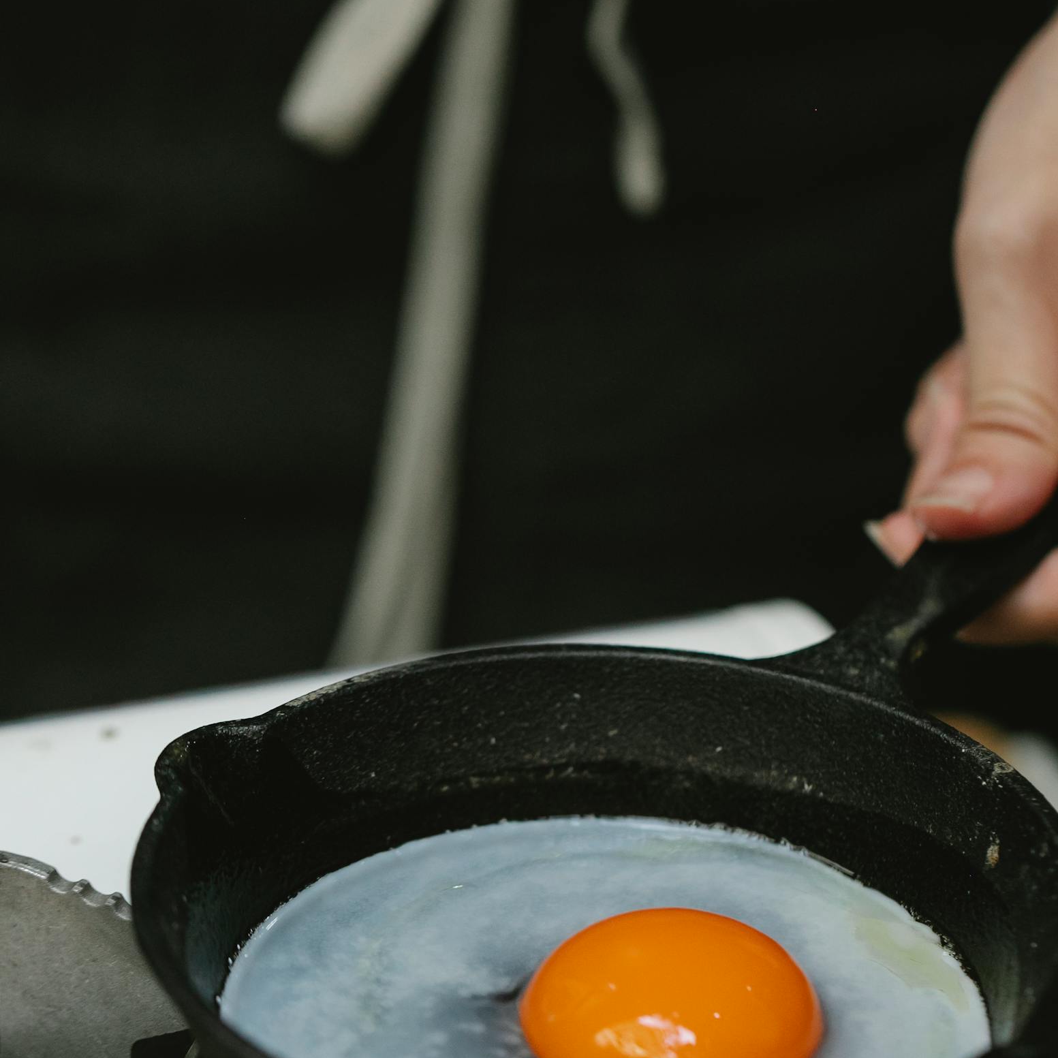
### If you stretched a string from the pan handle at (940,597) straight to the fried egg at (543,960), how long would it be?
approx. 0.109 metres

